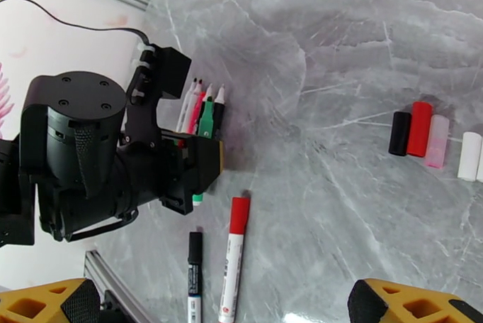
**In the camera view, does sliding the black-capped pen seen at [195, 286] toward the red cap seen at [419, 128] mean moving it left or right?**
right

**Would the claim 'the black-capped pen seen at [195, 286] sits to the left of the pale pink cap seen at [437, 141] from the camera's view' be a mistake?**
no

**Suppose the pale pink cap seen at [437, 141] slid a tiny bit left within the picture. Would its on-screen distance from the red-capped pen seen at [234, 261] grow?**
no

**If this photo were mirrored by mistake, on which side of the black cap seen at [399, 133] would the red-capped pen seen at [234, 261] appear, right or left?**
right

**To hold on to the red cap seen at [419, 128] for as long as possible while panning, which way should the camera go, left or right?**
right

